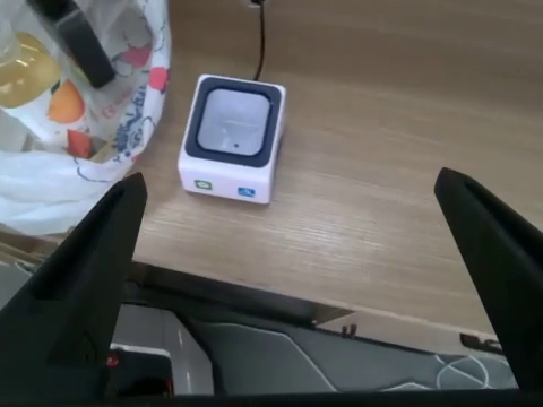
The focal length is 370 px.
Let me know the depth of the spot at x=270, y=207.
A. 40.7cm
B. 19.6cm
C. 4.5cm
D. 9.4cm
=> A. 40.7cm
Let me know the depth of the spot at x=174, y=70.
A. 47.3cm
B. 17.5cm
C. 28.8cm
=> A. 47.3cm
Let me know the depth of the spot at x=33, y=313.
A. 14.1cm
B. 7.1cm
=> B. 7.1cm
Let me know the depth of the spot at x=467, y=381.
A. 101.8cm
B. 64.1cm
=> A. 101.8cm
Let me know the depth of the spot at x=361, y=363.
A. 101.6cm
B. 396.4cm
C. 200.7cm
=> A. 101.6cm
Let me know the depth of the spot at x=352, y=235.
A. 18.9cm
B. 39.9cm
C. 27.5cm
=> B. 39.9cm
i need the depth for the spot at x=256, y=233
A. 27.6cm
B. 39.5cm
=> B. 39.5cm
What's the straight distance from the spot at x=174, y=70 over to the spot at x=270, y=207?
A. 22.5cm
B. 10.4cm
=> A. 22.5cm
